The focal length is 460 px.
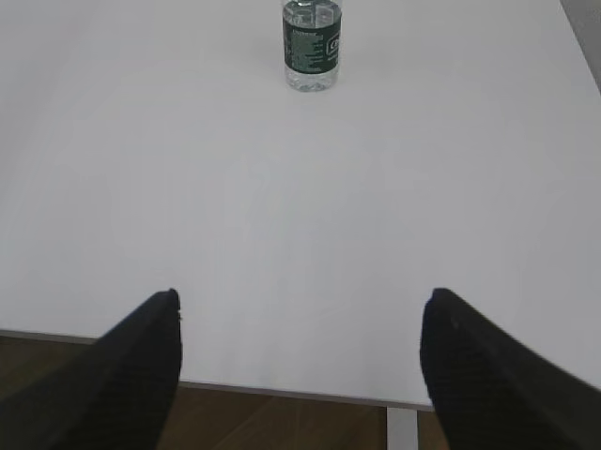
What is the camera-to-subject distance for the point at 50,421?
0.07m

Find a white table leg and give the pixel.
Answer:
(402, 428)

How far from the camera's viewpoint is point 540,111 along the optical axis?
0.49 m

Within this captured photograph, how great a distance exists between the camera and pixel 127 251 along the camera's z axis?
0.39 m

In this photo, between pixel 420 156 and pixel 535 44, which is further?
pixel 535 44

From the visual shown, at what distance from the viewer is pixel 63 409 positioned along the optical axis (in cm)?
6.9

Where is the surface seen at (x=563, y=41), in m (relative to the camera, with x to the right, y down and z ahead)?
(0.316, -0.203, 0.563)

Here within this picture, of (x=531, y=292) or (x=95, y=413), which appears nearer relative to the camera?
(x=95, y=413)

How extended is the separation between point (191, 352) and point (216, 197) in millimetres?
145

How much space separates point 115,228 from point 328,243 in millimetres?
187

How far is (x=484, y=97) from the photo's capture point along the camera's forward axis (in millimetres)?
505

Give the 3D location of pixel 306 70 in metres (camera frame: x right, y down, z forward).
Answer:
(0.004, -0.145, 0.486)

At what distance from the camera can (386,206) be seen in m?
0.42

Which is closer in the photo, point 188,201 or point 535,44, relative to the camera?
point 188,201

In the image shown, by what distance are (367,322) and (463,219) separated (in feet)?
0.44

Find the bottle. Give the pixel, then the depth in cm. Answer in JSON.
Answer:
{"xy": [311, 46], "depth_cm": 46.2}

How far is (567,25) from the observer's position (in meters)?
0.58

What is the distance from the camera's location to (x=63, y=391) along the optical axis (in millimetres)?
74

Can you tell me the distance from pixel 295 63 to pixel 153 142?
0.551 ft
